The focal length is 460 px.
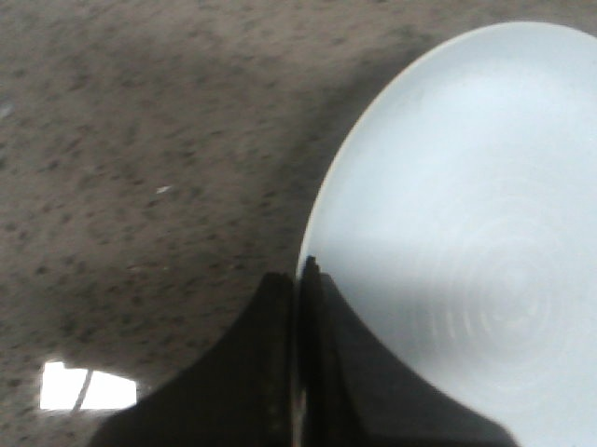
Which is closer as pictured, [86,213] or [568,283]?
[86,213]

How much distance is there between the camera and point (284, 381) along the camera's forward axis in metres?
0.070

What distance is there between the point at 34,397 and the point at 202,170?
9.1cm

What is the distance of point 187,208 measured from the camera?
16.2 cm

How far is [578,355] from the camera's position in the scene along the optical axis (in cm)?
18.0

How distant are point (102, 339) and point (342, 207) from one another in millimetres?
91

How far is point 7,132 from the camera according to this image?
6.09 inches

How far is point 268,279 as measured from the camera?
11.9 cm

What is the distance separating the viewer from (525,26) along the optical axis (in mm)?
166

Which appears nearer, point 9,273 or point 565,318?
point 9,273

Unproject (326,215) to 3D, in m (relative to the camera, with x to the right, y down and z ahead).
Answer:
(0.009, 0.004, 0.153)

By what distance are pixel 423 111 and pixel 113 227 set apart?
0.116 m

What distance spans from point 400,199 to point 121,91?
10.6 centimetres

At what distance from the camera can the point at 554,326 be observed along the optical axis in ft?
0.583

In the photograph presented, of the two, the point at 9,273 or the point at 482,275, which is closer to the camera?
the point at 9,273

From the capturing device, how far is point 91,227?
6.15 inches

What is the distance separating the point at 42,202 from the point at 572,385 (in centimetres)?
20.5

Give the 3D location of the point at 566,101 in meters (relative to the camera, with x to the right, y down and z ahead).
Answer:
(0.104, -0.040, 0.180)

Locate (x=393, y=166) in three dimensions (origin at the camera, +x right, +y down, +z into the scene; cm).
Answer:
(3.3, -1.3, 16.2)

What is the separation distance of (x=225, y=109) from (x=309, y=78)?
0.035 metres

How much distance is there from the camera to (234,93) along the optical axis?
16.9 cm
